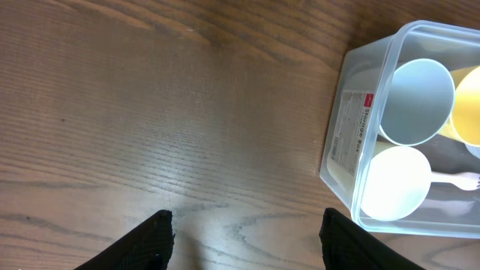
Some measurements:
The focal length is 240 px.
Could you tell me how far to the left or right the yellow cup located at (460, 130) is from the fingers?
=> right by 20.7 cm
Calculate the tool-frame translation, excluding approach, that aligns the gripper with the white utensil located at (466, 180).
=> right by 31.1 cm and down by 13.1 cm
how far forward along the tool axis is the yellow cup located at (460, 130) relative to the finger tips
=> 13.7 cm
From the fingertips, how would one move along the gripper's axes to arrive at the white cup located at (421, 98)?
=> right by 17.5 cm, up by 0.1 cm and forward by 15.8 cm
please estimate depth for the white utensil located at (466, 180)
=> 33.4 cm
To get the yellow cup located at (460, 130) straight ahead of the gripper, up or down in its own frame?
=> down
